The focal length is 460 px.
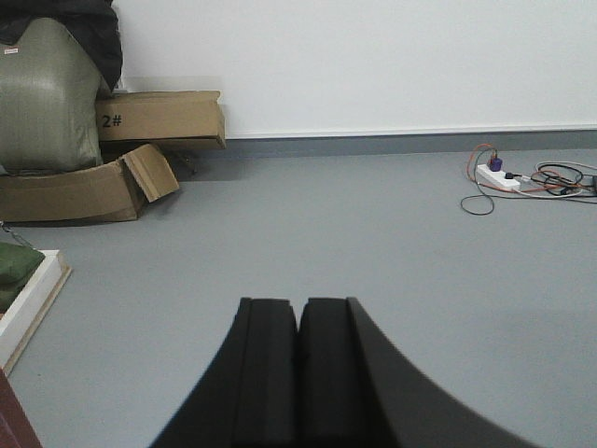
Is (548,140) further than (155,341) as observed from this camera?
Yes

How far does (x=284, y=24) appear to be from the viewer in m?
2.01

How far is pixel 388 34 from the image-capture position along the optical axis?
2.04m

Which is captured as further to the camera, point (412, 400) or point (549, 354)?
point (549, 354)

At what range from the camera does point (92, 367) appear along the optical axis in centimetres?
125.1

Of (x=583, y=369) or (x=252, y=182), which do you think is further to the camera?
(x=252, y=182)

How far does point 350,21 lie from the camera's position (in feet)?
6.59

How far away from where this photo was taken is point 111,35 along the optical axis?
1.86m

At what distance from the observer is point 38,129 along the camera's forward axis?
1.64m

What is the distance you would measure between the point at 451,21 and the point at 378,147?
2.136ft

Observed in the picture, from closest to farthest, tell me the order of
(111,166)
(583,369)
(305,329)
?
(305,329) < (583,369) < (111,166)

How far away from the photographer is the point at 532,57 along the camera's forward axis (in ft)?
6.95

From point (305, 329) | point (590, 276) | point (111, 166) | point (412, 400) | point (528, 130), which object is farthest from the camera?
point (528, 130)

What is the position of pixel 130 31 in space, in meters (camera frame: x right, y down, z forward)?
(-0.720, -0.762, 2.016)

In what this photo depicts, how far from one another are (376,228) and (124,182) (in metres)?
0.99

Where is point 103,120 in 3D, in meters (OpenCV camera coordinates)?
(-0.806, -0.361, 1.937)

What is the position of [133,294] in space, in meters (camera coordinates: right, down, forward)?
(-0.525, 0.279, 1.496)

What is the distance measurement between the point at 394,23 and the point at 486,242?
1.01m

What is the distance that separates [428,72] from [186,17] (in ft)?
3.62

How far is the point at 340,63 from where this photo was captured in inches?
83.14

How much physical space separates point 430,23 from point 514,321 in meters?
1.31

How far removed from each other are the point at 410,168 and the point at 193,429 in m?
2.22

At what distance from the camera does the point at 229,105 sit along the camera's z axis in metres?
2.22
